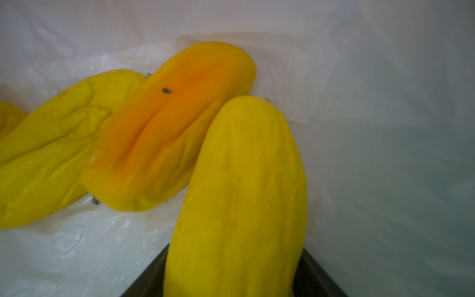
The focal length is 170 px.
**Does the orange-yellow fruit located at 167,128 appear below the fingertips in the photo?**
no

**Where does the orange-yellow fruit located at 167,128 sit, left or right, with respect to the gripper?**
left

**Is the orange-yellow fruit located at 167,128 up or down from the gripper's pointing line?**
up

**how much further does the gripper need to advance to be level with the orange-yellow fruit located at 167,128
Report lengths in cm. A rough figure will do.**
roughly 3 centimetres

